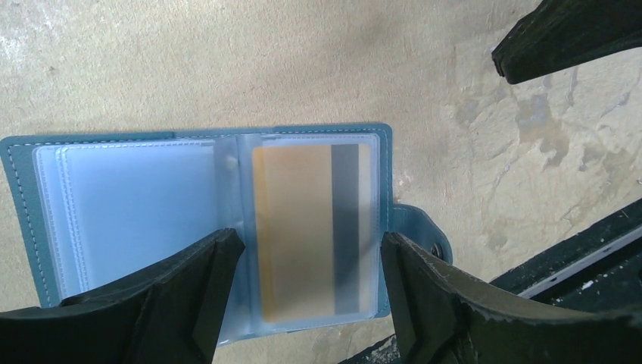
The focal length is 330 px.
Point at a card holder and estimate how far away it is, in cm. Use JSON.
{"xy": [139, 196], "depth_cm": 14.0}
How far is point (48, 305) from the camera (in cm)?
14.0
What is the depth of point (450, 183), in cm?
18.2
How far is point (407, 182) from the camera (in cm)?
17.5
